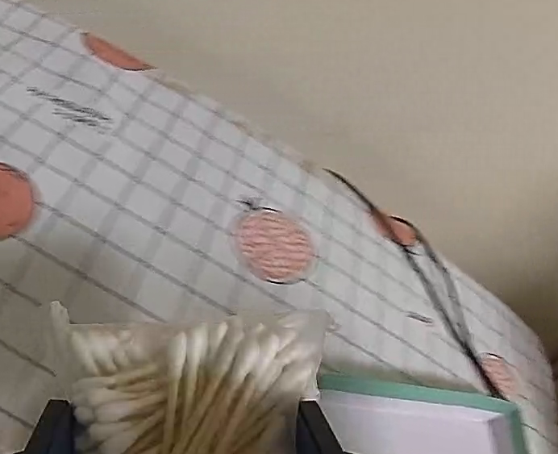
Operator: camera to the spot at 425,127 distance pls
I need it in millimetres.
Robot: about 460mm
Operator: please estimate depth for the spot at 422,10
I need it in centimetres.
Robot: about 39.0cm
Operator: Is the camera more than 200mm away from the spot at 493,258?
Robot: yes
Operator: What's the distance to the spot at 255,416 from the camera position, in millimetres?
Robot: about 117mm
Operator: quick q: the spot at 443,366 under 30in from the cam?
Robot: yes
